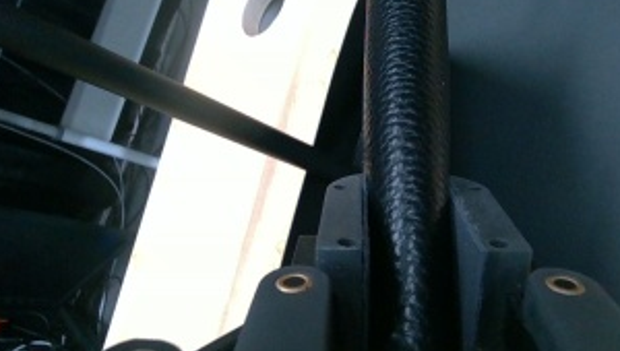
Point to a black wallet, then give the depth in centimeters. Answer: Not in the image.
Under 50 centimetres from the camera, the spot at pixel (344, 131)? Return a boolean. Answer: True
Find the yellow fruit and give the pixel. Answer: Not in frame.
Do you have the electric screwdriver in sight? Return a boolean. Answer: False
